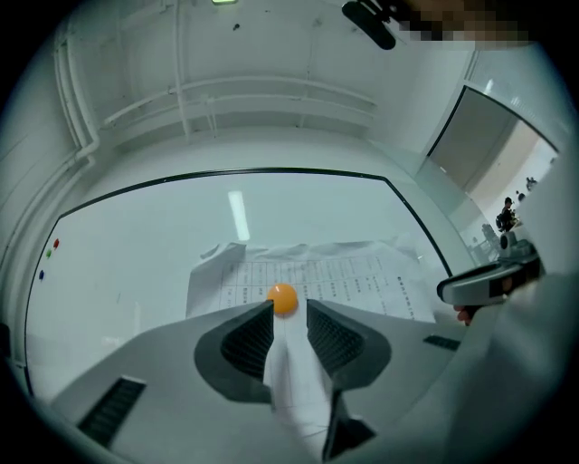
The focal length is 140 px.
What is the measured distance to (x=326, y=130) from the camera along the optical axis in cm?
166.6

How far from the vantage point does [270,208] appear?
20.3 cm

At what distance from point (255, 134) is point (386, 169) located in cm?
138.0

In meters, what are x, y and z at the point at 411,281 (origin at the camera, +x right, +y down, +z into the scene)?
(0.173, 0.071, 0.151)

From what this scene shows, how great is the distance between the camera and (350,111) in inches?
53.26

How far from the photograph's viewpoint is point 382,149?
28.58 inches

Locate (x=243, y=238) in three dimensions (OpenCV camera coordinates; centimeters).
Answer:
(-5.8, 0.9, 16.8)

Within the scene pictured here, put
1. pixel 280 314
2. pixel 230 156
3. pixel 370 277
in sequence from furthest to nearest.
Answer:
pixel 230 156 → pixel 370 277 → pixel 280 314

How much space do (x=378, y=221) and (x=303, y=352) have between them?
0.23 metres

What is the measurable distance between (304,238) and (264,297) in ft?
0.29

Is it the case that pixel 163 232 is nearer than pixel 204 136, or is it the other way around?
pixel 163 232

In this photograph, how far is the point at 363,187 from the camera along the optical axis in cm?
28.2

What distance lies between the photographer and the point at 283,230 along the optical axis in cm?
18.3

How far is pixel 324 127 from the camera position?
1.63 m

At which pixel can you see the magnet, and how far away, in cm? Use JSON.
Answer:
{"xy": [282, 298], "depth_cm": 12.6}

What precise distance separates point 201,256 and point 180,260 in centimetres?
3.1

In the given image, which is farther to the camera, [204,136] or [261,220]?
[204,136]

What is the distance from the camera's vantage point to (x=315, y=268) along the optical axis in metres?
0.15
